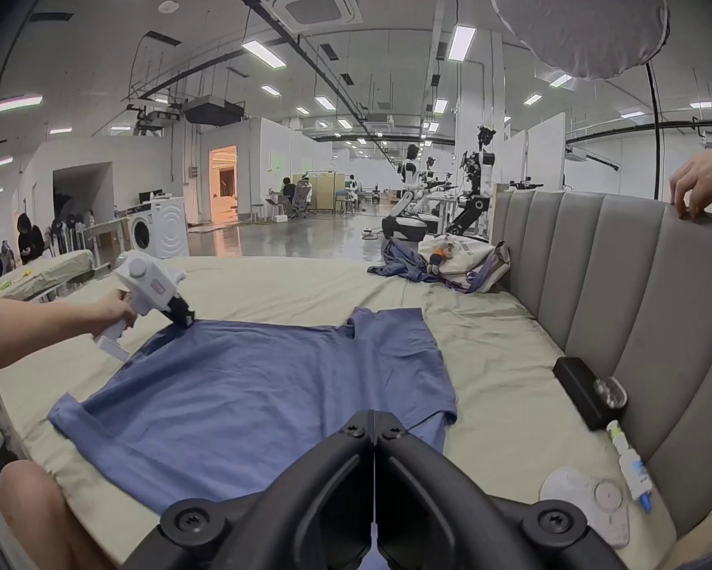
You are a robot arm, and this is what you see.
Give a pixel on any shirt, and its distance along the optical axis in metres. (243, 396), 0.35 m
